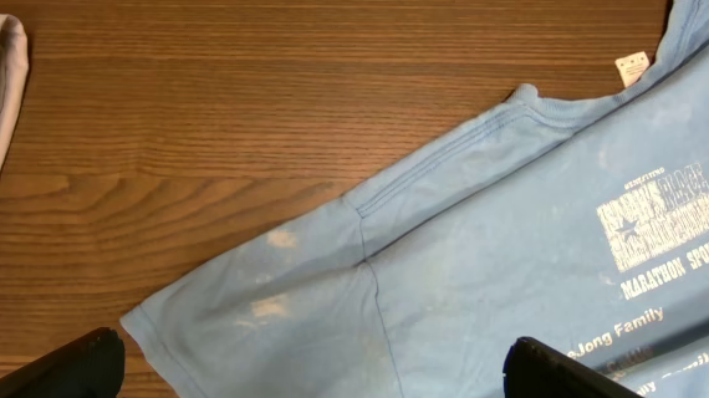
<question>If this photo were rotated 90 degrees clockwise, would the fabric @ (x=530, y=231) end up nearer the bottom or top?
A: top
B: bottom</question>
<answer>B</answer>
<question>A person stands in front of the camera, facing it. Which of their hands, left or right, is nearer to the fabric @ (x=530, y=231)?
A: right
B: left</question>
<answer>B</answer>
